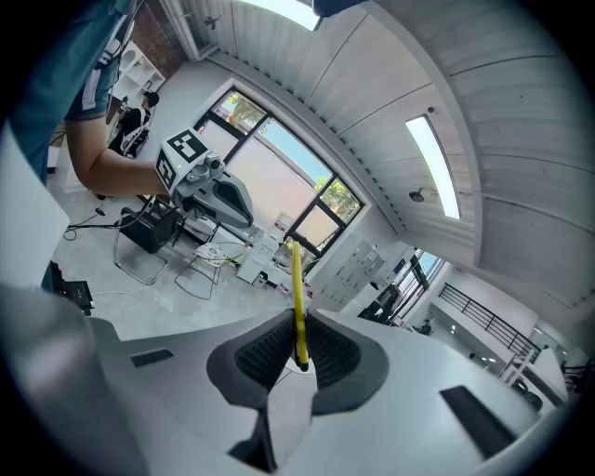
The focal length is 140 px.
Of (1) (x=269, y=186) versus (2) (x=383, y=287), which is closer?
(1) (x=269, y=186)

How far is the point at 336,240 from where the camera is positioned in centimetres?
331.4

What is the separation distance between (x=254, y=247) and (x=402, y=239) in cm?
373.7

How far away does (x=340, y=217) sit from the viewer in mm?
3292

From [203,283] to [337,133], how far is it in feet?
10.927

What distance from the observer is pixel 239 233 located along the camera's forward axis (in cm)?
285.6

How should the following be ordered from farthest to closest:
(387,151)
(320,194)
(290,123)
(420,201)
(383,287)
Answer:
(383,287) → (320,194) → (290,123) → (387,151) → (420,201)

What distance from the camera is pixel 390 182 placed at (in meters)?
2.338

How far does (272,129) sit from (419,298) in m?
9.036

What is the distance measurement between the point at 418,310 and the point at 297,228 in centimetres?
770.8

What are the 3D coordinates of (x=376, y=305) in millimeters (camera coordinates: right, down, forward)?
(2387, 2053, 3756)

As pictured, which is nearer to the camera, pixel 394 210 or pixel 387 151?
pixel 387 151

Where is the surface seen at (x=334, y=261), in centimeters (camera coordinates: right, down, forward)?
(74.4, 49.2, 290.7)

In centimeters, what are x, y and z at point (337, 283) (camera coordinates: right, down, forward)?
(80.3, 92.3, 277.9)

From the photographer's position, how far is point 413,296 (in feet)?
17.639

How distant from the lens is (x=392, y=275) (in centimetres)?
390.3

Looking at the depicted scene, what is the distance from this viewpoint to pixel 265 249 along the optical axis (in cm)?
238.4

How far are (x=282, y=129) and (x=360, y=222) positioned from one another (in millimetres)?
2612

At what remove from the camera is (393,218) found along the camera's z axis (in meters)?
3.152

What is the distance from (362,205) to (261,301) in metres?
3.075

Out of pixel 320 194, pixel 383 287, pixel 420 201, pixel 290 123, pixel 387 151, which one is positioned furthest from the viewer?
pixel 383 287

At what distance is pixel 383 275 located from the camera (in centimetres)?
376.3

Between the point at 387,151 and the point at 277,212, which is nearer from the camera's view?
the point at 387,151
